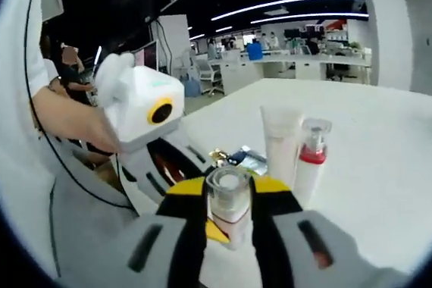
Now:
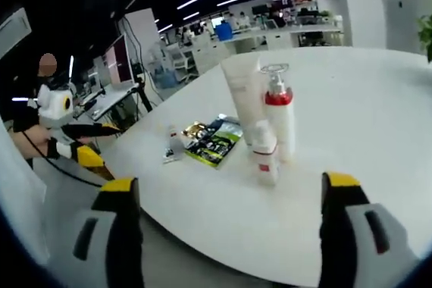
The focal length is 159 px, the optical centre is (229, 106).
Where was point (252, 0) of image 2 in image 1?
[285, 22]
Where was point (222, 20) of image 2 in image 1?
[253, 38]
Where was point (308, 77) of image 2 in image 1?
[335, 118]
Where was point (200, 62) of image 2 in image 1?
[227, 78]
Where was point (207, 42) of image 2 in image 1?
[236, 59]
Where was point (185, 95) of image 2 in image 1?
[209, 114]
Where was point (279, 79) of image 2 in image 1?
[319, 138]
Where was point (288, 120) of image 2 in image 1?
[317, 177]
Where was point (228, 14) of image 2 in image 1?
[260, 32]
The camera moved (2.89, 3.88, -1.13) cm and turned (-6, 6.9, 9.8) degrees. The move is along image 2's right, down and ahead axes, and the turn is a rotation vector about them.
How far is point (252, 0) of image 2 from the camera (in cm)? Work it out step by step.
Match in image 1: (285, 22)
Lens distortion: too large to triangulate
Depth ≈ 480.1 cm
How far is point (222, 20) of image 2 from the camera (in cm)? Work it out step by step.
Match in image 1: (253, 38)
Lens distortion: too large to triangulate
Depth ≈ 510.6 cm
